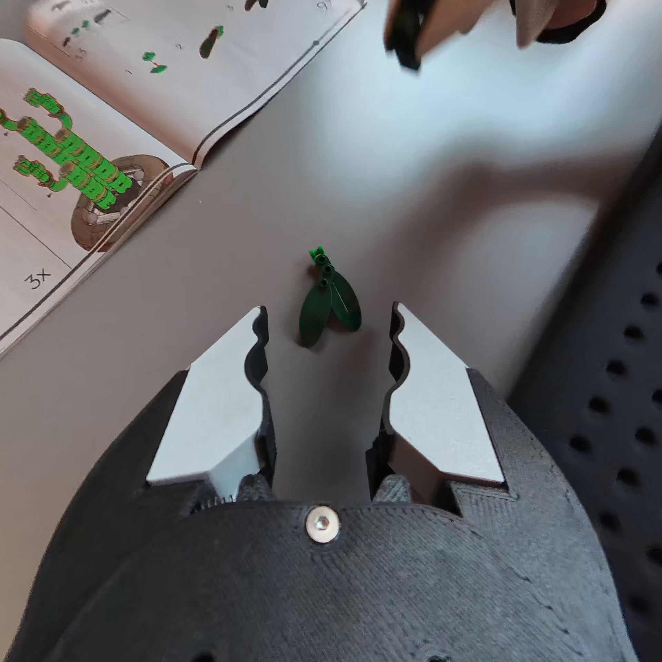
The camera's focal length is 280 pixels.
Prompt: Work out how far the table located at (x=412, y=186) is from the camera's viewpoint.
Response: 18.3cm

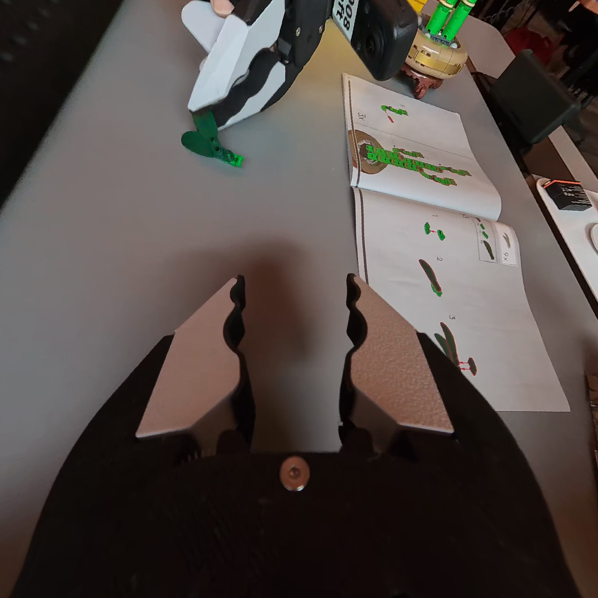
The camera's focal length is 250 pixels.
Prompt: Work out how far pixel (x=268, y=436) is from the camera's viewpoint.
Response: 13.9cm

